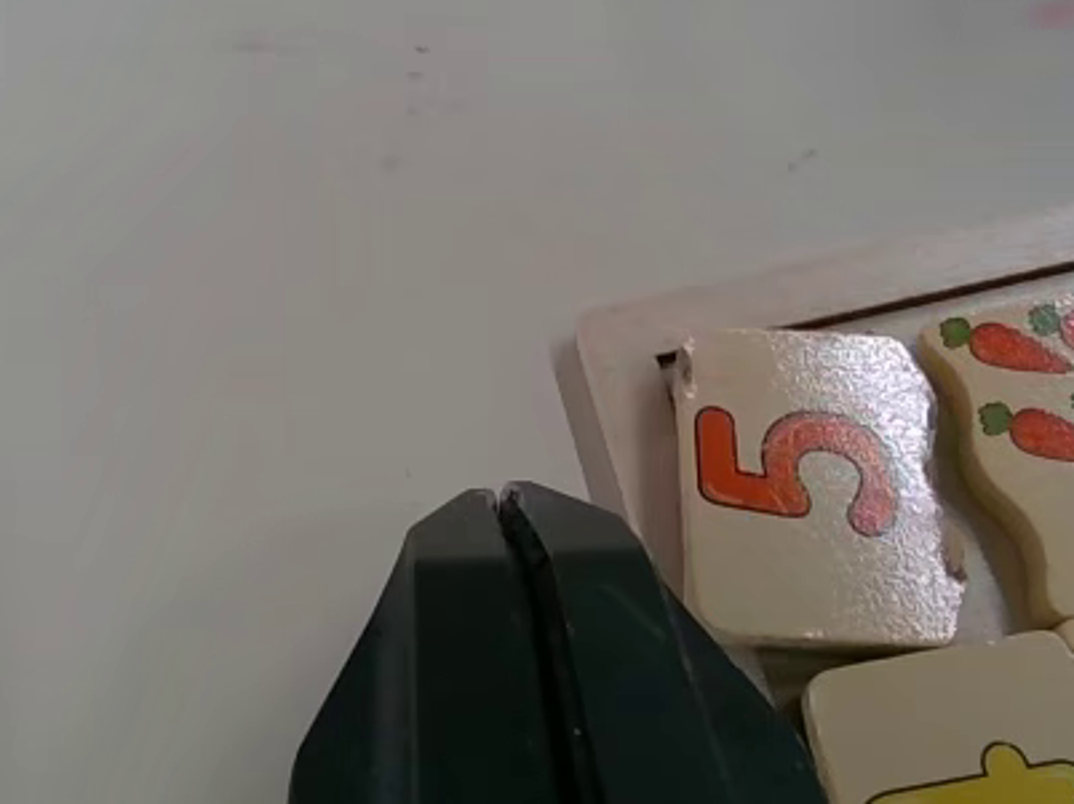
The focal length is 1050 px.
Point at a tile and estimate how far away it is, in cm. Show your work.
Pixel: (816, 546)
Endpoints: (683, 497), (928, 482)
Size in pixels = sqrt((928 - 683)^2 + (497 - 482)^2) = 245 px
Actual size ≈ 2.6 cm
Depth = focal length * actual size / size in pixels = 1050 * 2.6 / 245 = 11.1 cm
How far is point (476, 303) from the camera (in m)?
0.136
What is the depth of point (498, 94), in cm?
15.2
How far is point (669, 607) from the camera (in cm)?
7.6
